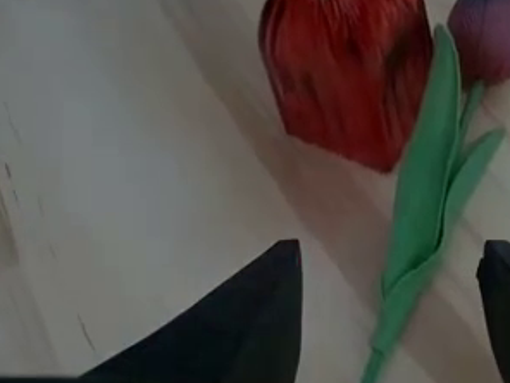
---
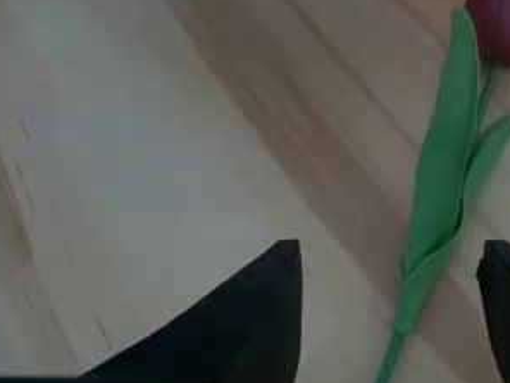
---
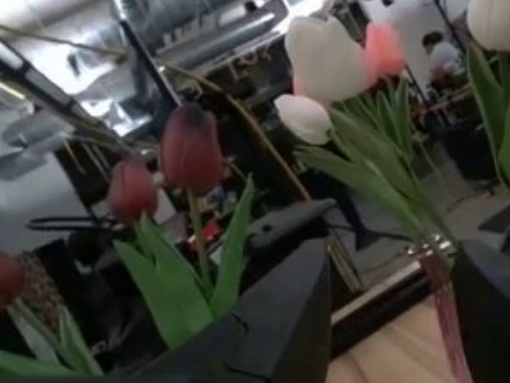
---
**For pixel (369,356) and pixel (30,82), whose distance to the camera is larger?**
Pixel (30,82).

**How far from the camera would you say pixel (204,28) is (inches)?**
204.2 inches.

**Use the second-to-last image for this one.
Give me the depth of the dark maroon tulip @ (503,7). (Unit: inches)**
7.9 inches.

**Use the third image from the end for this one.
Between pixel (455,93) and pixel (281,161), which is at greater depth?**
Pixel (281,161).

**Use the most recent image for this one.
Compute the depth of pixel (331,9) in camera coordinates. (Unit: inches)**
203.6 inches.

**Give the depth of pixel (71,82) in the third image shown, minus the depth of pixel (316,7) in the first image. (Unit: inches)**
174.0 inches.

